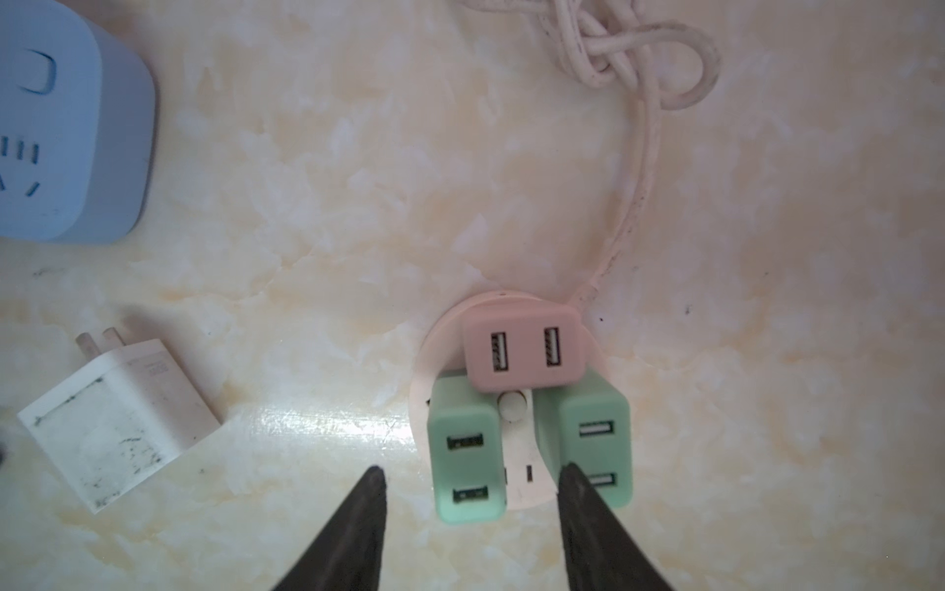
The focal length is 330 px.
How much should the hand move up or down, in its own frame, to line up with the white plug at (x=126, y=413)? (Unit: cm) 2.5 cm down.
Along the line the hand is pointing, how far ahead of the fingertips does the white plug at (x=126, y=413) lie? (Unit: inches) 2.0 in.
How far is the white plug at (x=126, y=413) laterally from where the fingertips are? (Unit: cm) 15.9 cm to the left.
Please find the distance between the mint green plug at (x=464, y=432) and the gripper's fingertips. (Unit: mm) 21 mm.
